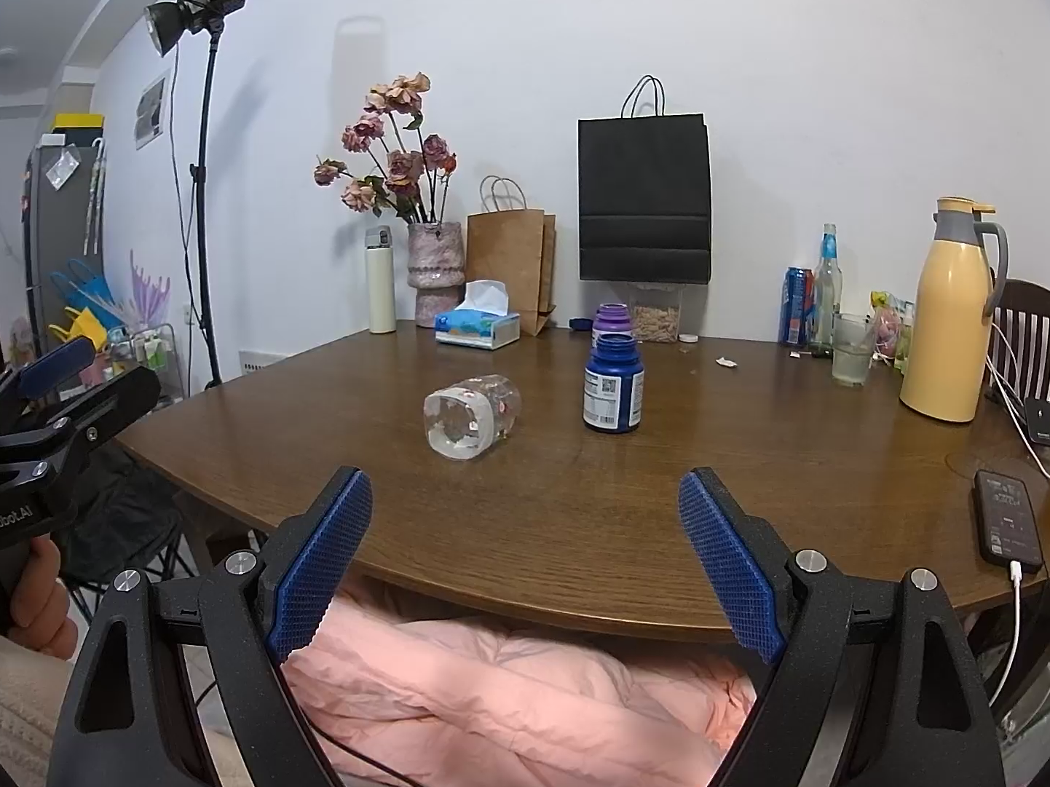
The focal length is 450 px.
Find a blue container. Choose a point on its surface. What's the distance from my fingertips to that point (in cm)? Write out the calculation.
Where the fingertips would meet: pixel (527, 468), depth ~ 12.9 cm
Blue container: pixel (614, 373), depth ~ 44.7 cm
Forward = object depth - fingertip depth = 44.7 - 12.9 = 31.8 cm
Right of the fingertips ~ 9.1 cm
Down from the fingertips ~ -0.8 cm
Straight-line distance = sqrt(forward**2 + right**2 + down**2) = sqrt(31.8**2 + 9.1**2 + (-0.8)**2) = 33.1 cm
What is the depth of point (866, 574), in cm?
20.8
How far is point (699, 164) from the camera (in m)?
0.72
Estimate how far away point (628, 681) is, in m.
0.22
